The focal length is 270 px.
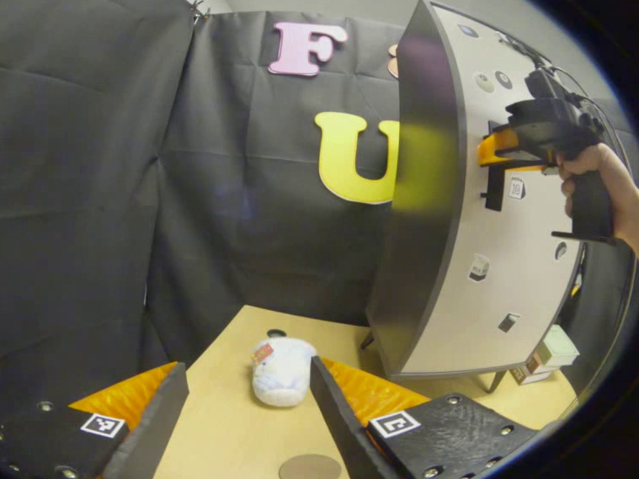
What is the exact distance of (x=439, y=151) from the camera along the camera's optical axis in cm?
49.8

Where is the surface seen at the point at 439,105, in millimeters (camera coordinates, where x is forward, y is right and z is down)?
(465, 277, -306)

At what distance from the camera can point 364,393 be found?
0.115 metres

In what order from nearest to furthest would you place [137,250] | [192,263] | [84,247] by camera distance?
[84,247] < [137,250] < [192,263]

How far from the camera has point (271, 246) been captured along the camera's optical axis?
3.347 feet

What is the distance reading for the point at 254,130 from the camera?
0.942 meters

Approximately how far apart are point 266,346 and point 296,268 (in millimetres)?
458

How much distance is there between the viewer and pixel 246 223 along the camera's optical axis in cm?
99.9

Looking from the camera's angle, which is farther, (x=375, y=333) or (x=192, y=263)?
(x=192, y=263)

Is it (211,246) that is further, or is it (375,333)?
(211,246)

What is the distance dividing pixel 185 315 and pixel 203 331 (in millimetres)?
116

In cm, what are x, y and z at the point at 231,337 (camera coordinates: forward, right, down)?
(82.4, -28.2, 38.7)

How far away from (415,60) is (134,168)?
3.343 feet

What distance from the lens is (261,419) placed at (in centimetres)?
49.2

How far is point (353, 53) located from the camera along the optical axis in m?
0.930

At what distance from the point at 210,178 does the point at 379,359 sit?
964 mm

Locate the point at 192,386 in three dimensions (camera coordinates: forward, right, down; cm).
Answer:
(54.7, -29.9, 44.8)

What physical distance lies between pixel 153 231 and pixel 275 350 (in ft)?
2.360

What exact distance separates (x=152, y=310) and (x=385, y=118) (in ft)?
4.514

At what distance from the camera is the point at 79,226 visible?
0.594 metres

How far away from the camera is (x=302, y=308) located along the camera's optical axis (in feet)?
3.557

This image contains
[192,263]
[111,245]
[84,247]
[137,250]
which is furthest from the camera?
[192,263]

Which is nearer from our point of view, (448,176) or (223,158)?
(448,176)
